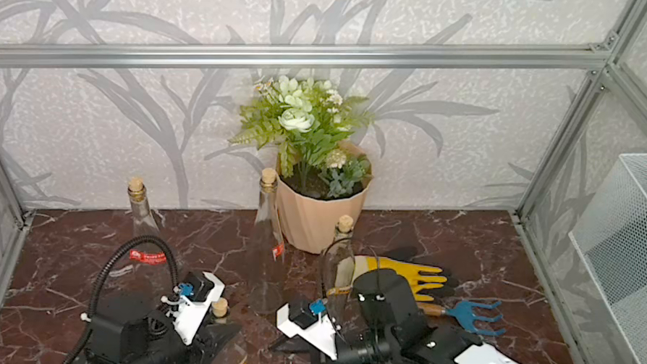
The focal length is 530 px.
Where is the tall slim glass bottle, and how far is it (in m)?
(266, 254), 0.950 m
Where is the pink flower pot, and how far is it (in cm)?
(308, 223), 105.7 cm
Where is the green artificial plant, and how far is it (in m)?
(312, 125), 0.963 m
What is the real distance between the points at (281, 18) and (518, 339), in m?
0.742
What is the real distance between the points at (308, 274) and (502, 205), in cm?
53.1
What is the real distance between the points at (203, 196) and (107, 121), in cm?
27.6
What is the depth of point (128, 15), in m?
0.924
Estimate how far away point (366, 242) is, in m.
1.177
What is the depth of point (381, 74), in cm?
102.6
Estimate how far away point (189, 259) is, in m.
1.147
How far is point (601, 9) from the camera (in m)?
0.915
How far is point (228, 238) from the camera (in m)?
1.202
